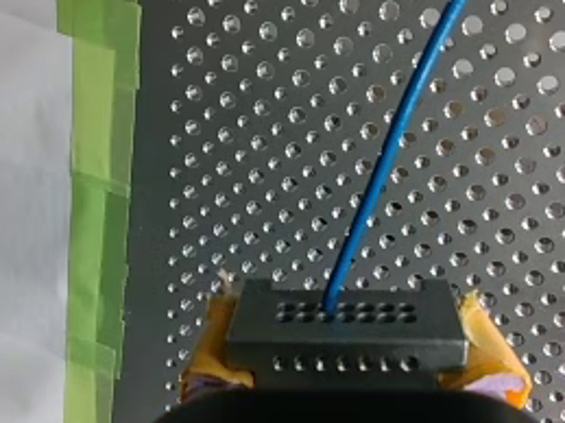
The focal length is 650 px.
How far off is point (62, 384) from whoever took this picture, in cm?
50.3 cm
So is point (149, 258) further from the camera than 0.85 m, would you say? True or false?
false
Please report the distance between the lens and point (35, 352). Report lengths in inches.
19.7 in
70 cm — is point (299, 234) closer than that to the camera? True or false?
true
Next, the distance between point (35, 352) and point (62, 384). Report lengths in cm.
3.1 cm
